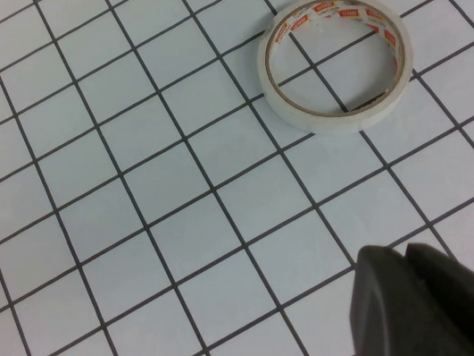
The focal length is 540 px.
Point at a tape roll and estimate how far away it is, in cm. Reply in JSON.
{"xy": [358, 7], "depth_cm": 34.3}
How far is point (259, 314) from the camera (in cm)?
30.5
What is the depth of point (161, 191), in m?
0.341
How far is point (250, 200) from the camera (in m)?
0.328
